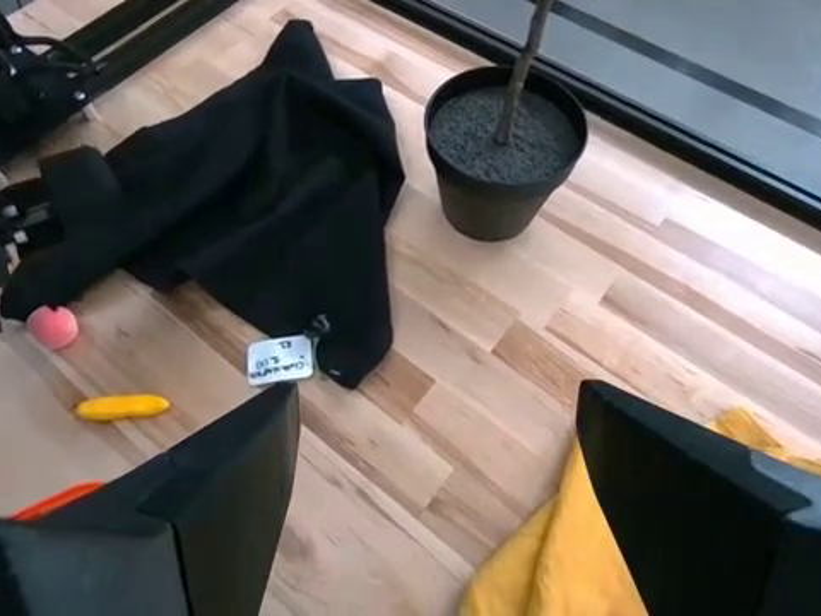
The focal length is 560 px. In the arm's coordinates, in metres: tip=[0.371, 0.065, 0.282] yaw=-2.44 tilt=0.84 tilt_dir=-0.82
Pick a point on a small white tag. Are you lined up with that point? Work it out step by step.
Small white tag: pixel (281, 361)
Where the gripper would land if lowered straight down: (432, 539)
Gap right in the picture ≈ -0.113 m
Gap up in the picture ≈ 0.127 m
Picture right, in the arm's axes = (cos(yaw), sin(yaw)) = (cos(-2.44), sin(-2.44)) = (-0.764, -0.645)
Picture up, in the arm's axes = (-sin(yaw), cos(yaw)) = (0.645, -0.764)
Move = gap right × picture right + gap up × picture up = -0.113 × (-0.764, -0.645) + 0.127 × (0.645, -0.764) = (0.168, -0.024) m
Target = tip + move = (0.371, 0.065) + (0.168, -0.024) = (0.539, 0.041) m
Distance to move = √(0.168² + (-0.024)²) = 0.170 m
Lined up (within 0.02 m)? 0.170 ≥ 0.02, so no
